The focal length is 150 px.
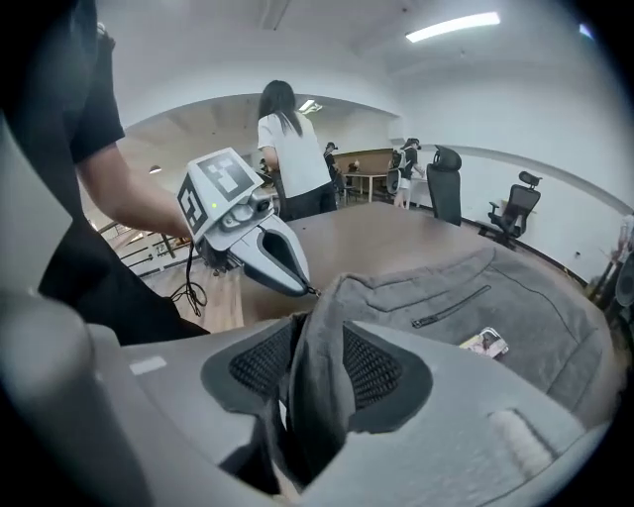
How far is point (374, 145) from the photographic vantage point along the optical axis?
130.85 inches

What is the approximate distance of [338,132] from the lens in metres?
4.091

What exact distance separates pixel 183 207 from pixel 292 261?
0.148 m

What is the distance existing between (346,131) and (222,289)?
16.482 ft

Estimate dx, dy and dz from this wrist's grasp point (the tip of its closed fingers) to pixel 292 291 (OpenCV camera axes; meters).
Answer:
(-0.022, 0.000, 0.068)

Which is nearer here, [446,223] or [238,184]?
[238,184]

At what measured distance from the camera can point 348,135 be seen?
384.8cm

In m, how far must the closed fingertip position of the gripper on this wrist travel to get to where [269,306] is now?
0.183

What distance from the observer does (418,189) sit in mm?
2910

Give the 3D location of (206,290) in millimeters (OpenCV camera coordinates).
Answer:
(-1140, 450, 1316)

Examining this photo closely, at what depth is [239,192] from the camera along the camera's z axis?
5.66 inches

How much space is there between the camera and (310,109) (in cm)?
340.8

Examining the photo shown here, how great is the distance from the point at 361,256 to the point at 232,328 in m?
1.122

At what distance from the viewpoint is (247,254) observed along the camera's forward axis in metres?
0.156

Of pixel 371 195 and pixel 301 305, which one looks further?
pixel 371 195

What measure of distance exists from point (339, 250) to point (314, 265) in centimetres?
9.4

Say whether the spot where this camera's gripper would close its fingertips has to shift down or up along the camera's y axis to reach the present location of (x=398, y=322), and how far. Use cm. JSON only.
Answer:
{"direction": "down", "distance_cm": 4.7}

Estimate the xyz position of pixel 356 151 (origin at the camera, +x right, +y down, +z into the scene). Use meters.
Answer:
(1.175, -2.863, 3.925)

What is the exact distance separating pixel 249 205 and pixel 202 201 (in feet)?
0.186

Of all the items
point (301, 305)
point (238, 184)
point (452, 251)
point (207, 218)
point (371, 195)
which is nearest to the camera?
point (207, 218)

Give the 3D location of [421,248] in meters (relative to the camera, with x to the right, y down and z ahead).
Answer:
(0.301, 0.002, 0.378)

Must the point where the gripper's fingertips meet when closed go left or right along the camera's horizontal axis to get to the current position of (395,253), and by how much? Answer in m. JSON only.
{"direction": "right", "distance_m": 0.217}

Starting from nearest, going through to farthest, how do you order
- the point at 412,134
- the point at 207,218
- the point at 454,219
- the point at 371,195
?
1. the point at 207,218
2. the point at 454,219
3. the point at 412,134
4. the point at 371,195

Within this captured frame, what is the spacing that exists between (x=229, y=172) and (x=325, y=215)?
0.576 metres

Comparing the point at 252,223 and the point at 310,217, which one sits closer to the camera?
the point at 252,223

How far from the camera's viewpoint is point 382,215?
2.084ft

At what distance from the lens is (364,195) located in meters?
4.160
